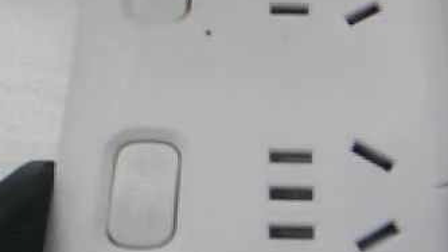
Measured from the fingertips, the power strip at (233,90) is 27 mm away.
